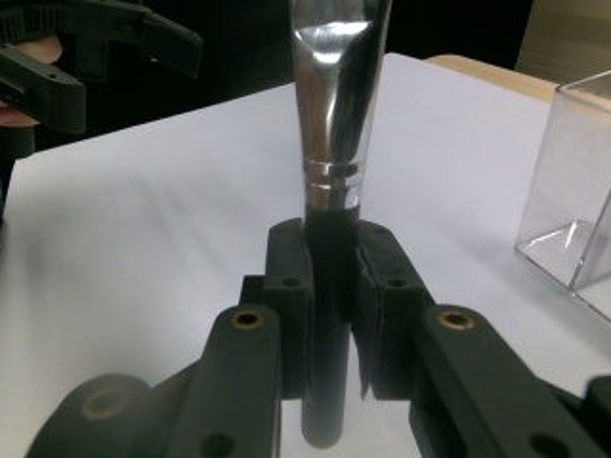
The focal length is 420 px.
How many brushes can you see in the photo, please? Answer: There is one brush.
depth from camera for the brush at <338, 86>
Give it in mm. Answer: ~66 mm
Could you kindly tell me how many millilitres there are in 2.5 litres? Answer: 2,500 millilitres
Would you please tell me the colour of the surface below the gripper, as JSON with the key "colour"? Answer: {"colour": "white"}
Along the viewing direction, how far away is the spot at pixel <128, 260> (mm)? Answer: ~287 mm
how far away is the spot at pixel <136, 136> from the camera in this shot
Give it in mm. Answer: ~453 mm
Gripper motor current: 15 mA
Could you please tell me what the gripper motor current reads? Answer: 15 mA
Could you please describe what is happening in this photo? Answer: A dark gripper is holding a brush upright by its black handle, with its shiny metal collar above the jaws, over a white surface. A clear plastic container stands at the right edge. At the top left, part of another dark gripper-like device can be seen, along with someone's fingers.
